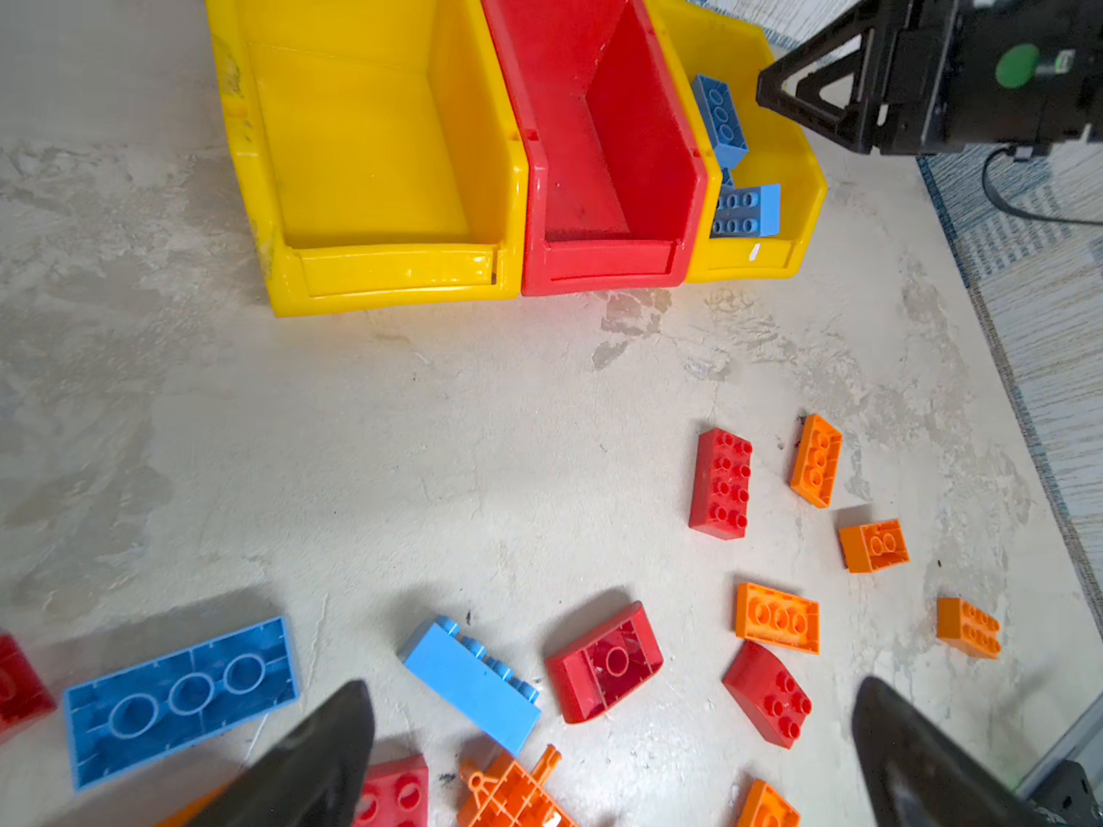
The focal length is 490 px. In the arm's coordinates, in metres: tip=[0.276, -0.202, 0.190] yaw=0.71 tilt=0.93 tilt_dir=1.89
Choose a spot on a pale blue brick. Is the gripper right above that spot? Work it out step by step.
Pale blue brick: at (470, 687)
Spot straight below the gripper: (466, 656)
Gap right in the image: about 0.003 m
Gap up in the image: about -0.012 m
Image right, in the arm's axes = (cos(yaw), sin(yaw)) = (cos(0.71), sin(0.71)) = (0.758, 0.652)
Image up, in the arm's axes = (-sin(yaw), cos(yaw)) = (-0.652, 0.758)
Move = gap right * image right + gap up * image up = 0.003 * (0.758, 0.652) + (-0.012) * (-0.652, 0.758) = (0.010, -0.007) m
New position = tip + move = (0.276, -0.202) + (0.010, -0.007) = (0.286, -0.209) m
Distance to move = sqrt(0.010^2 + (-0.007)^2) = 0.012 m
Lined up (within 0.02 m)? 0.012 < 0.02, so yes
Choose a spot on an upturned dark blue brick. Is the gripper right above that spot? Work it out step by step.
Upturned dark blue brick: at (180, 694)
Spot straight below the gripper: (466, 656)
Gap right in the image: about -0.100 m
Gap up in the image: about -0.010 m
Image right, in the arm's axes = (cos(yaw), sin(yaw)) = (cos(0.71), sin(0.71)) = (0.758, 0.652)
Image up, in the arm's axes = (-sin(yaw), cos(yaw)) = (-0.652, 0.758)
Move = gap right * image right + gap up * image up = -0.100 * (0.758, 0.652) + (-0.010) * (-0.652, 0.758) = (-0.069, -0.073) m
New position = tip + move = (0.276, -0.202) + (-0.069, -0.073) = (0.207, -0.275) m
Distance to move = sqrt((-0.069)^2 + (-0.073)^2) = 0.100 m
Lined up (within 0.02 m)? 0.100 >= 0.02, so no
